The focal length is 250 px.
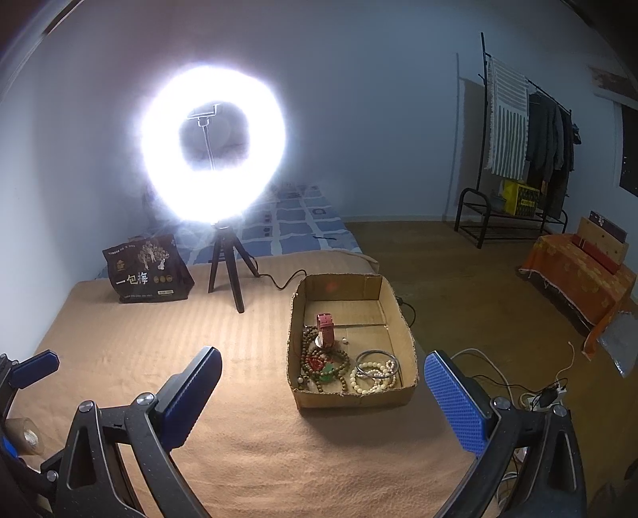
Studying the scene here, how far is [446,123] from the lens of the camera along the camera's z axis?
1504 mm

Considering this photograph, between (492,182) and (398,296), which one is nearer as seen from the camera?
(398,296)

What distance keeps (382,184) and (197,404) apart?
1910 mm

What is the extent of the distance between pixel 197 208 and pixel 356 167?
58.59 inches

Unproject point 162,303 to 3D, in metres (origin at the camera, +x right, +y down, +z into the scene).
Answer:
(-0.389, 0.066, 0.512)

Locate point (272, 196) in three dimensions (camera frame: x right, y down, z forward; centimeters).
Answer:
(-27.3, -45.8, 132.1)

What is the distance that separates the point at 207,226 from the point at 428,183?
1686mm

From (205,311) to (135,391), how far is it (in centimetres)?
23.9

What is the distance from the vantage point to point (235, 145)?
36.5 cm

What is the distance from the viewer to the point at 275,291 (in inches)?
22.08

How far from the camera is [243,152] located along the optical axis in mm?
372

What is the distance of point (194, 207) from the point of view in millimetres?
417

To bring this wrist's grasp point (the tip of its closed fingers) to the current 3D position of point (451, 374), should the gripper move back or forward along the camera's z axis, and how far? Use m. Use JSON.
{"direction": "back", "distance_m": 0.045}

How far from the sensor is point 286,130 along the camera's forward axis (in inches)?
56.88

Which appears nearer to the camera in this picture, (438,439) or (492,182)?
(438,439)

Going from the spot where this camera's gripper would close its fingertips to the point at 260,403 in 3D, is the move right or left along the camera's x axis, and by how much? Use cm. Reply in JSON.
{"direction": "left", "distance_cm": 8.9}

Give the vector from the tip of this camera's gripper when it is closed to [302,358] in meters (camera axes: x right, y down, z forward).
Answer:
(-0.031, 0.094, 0.248)

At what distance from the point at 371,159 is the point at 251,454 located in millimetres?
1826

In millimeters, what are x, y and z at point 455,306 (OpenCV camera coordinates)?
(621, 136, 1007)

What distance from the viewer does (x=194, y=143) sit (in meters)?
0.367

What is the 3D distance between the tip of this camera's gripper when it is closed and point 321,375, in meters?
0.240

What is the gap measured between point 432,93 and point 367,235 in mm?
1301

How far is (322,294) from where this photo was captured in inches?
20.01

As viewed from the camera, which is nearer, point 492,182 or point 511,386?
point 511,386

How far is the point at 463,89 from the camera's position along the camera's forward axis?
132.2 cm

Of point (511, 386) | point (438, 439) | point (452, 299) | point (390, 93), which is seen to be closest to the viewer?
point (438, 439)

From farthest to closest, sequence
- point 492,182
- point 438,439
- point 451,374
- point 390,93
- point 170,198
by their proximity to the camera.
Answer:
point 492,182 > point 390,93 > point 170,198 > point 438,439 > point 451,374
